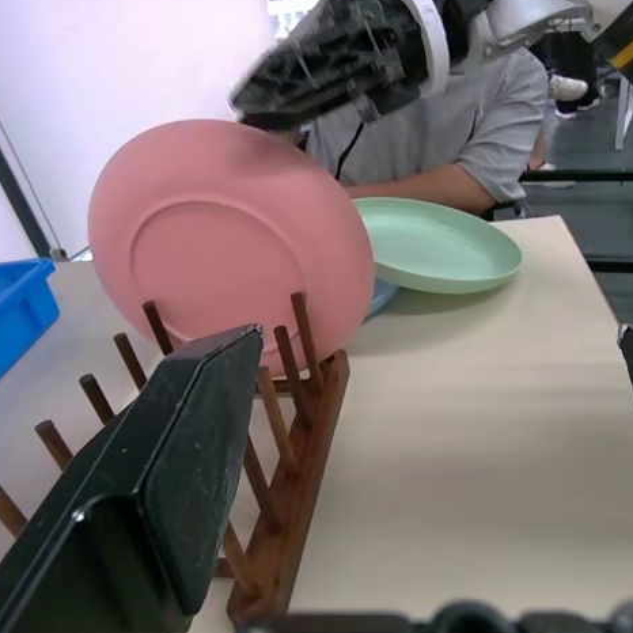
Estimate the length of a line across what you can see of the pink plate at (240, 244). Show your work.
Real size ≈ 19.1 cm
Edges: (91, 199), (372, 284)
Apparent size = √((372 - 91)² + (284 - 199)²) = 294 px
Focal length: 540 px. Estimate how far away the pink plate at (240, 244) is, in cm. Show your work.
Distance = focal length × real size / apparent size = 540 × 19.1 / 294 = 35.1 cm
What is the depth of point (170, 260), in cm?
35.1
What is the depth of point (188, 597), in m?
0.068
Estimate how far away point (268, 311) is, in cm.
37.1
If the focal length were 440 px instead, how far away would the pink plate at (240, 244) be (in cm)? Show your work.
Distance = focal length × real size / apparent size = 440 × 19.1 / 294 = 28.6 cm
